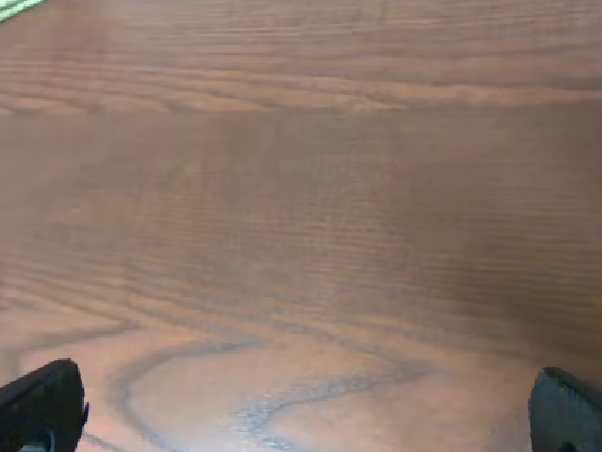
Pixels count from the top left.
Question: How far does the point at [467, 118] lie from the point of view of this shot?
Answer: about 31.7 centimeters

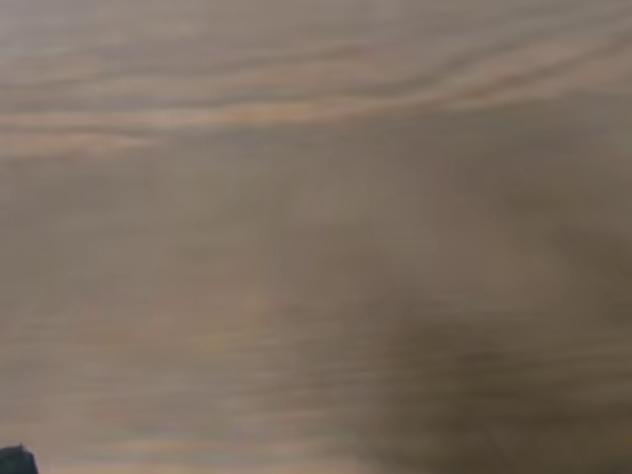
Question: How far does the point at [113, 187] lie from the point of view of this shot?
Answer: about 33.0 centimeters

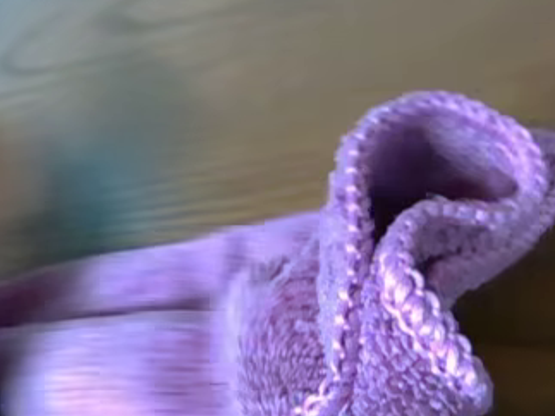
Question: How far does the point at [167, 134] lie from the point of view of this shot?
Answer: about 28.3 centimeters

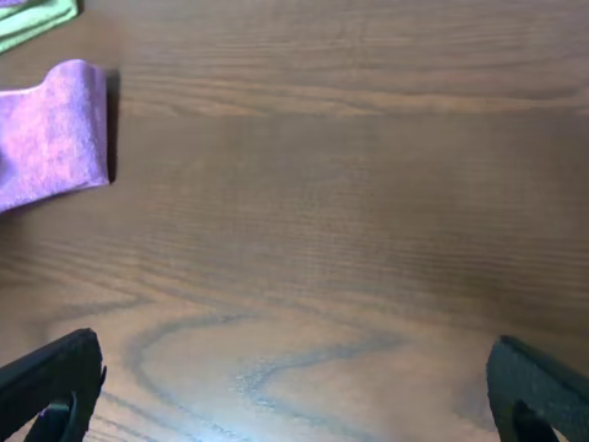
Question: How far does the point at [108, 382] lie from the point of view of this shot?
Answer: about 29.5 centimeters

